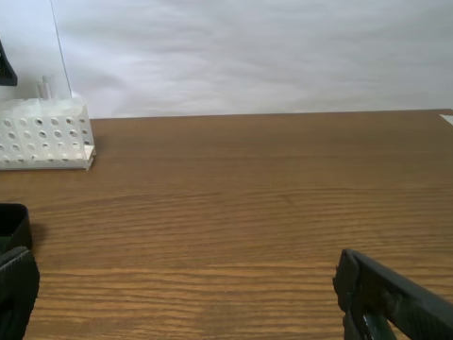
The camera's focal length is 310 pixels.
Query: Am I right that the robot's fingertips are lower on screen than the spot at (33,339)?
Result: No.
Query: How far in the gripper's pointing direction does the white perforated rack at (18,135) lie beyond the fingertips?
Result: 12.2 inches forward.
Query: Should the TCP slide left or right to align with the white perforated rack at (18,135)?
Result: Looks like left.
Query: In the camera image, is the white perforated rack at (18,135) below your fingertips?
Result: No.
